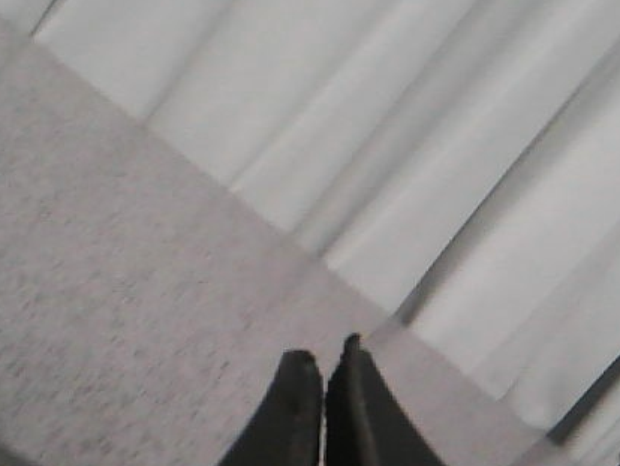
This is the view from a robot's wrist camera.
The actual distance between the spot at <81, 262> and the spot at <535, 50> is close to 40.8 centimetres.
In this photo, of the spot at <140, 283> and the spot at <95, 331>, the more distant one is the spot at <140, 283>.
From where the picture was taken, the spot at <232, 60> is about 60.3 centimetres away.
When the spot at <303, 3> and the spot at <186, 436> are compared by distance to the camera, the closer is the spot at <186, 436>.
The distance from the camera to the spot at <81, 262> is 36.4 centimetres.
